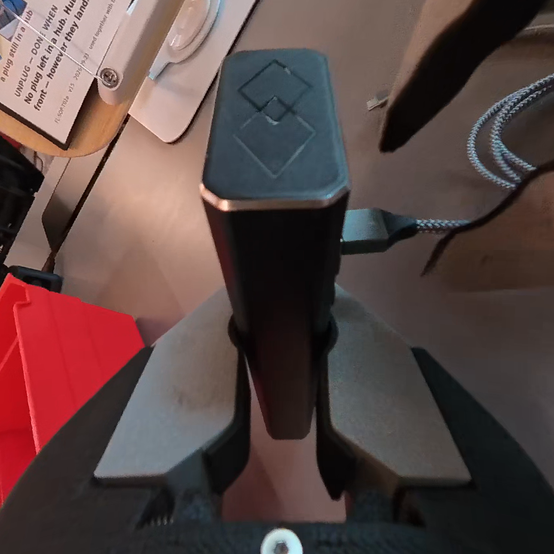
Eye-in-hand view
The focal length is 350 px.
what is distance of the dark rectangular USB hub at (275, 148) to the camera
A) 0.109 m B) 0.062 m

B

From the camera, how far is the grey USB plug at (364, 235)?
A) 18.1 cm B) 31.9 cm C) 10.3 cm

C

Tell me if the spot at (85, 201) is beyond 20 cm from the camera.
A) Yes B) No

A

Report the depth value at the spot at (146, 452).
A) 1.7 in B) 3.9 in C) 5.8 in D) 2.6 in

D

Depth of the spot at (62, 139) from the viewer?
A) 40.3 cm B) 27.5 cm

B

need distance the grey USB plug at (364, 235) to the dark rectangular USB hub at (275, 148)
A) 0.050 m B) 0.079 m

A

